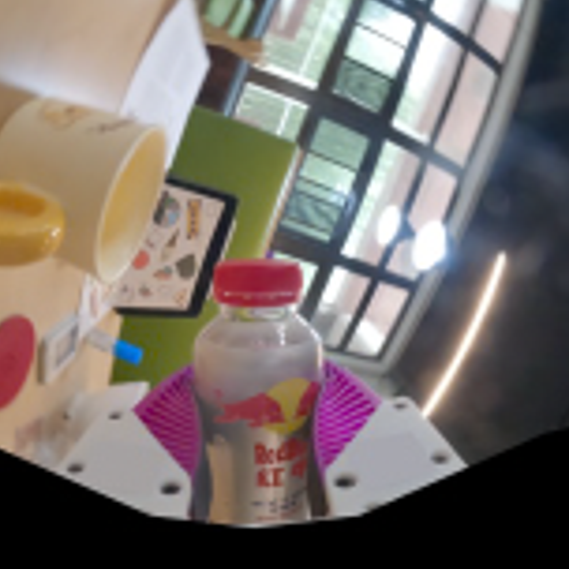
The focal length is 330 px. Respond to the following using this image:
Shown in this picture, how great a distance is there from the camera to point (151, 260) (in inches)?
19.82

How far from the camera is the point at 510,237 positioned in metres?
2.266

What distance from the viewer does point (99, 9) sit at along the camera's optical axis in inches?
5.15

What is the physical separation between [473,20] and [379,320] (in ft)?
11.237

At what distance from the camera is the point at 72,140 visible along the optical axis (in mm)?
114

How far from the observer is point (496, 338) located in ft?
7.198

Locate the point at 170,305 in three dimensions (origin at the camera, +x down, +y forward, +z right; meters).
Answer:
(0.041, 0.562, -0.202)

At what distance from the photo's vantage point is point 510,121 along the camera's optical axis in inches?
89.84

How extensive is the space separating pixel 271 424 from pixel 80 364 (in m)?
0.407

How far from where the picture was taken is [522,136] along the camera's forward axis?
7.113 ft

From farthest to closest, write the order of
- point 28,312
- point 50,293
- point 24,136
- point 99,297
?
point 99,297, point 50,293, point 28,312, point 24,136

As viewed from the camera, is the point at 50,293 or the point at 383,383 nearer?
the point at 50,293

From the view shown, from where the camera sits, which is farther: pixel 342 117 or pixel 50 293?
pixel 342 117

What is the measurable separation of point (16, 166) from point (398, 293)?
3.335 meters

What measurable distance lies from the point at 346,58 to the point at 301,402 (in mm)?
3061

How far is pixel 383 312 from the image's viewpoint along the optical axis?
324.7cm

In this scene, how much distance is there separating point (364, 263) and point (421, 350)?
3.396ft

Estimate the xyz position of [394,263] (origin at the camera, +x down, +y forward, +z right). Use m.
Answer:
(-0.172, 3.068, 1.079)

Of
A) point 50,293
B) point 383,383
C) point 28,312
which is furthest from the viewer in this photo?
point 383,383

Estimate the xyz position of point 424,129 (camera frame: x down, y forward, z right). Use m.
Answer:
(-1.396, 2.629, 1.365)

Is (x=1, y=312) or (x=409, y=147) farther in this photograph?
(x=409, y=147)

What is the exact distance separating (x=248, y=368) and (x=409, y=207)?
3.134 metres

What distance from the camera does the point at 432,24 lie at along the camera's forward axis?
217.3 cm
